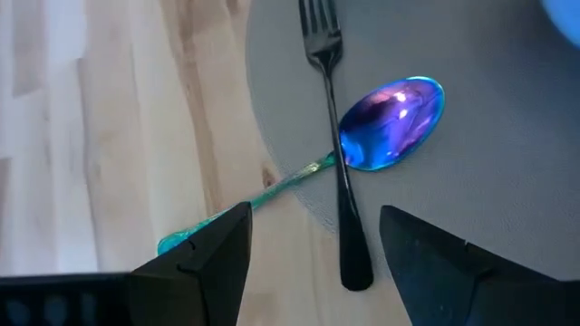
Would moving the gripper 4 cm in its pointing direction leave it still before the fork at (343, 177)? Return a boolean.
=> true
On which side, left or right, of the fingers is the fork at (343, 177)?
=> Confirmed: right.
